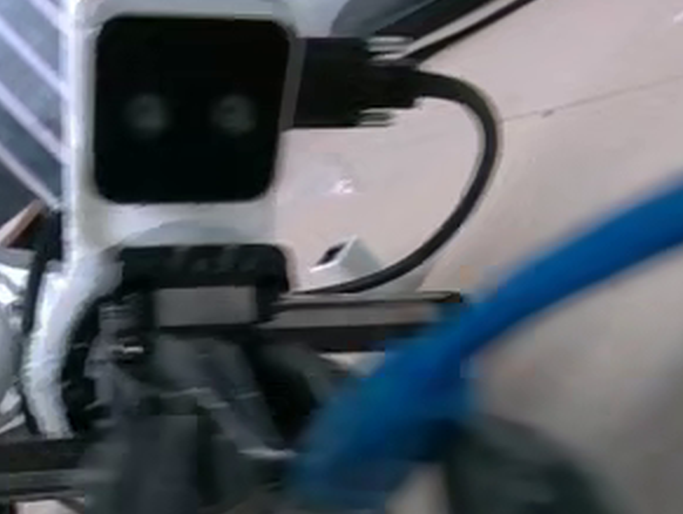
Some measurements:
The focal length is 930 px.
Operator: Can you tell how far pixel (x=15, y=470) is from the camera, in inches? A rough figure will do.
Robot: Depth: 7 in.
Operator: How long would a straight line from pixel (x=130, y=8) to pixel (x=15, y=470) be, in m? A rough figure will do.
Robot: It comes to 0.09 m.
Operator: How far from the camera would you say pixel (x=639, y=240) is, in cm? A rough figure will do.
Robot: The depth is 8 cm.
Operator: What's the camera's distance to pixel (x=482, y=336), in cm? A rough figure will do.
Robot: 9 cm or so.
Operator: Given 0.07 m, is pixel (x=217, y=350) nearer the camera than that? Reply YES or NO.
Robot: NO.
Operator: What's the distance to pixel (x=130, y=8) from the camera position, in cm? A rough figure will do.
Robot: It's roughly 18 cm from the lens.
